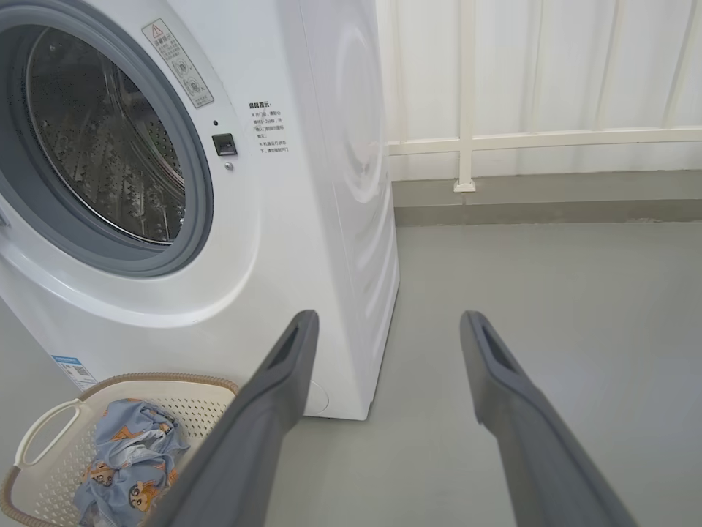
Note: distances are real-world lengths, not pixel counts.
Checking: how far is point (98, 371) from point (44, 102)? 436 millimeters
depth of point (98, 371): 645 millimeters
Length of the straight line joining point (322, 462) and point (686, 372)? 586 millimeters
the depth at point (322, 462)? 527 millimeters
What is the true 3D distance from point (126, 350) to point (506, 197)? 959 millimeters
